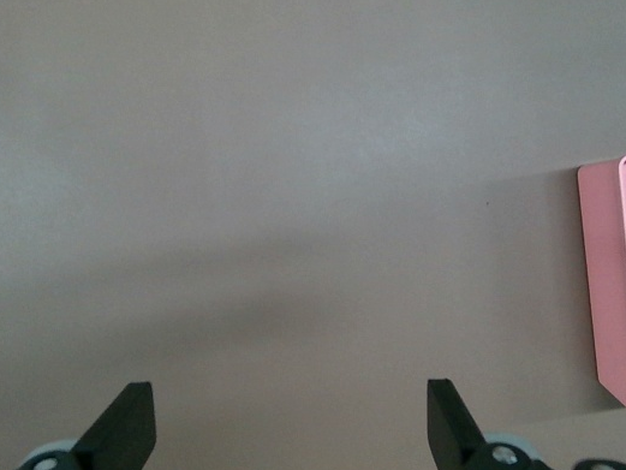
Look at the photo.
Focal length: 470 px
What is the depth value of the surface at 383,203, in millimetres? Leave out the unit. 605
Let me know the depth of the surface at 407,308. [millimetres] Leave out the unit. 619
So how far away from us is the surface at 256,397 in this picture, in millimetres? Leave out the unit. 633
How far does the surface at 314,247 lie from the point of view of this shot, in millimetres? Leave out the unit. 612
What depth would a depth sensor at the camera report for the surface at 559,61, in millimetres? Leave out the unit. 583
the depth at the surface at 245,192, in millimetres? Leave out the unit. 605
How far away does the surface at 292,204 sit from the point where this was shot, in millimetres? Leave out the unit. 606
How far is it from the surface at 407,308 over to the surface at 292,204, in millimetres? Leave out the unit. 205
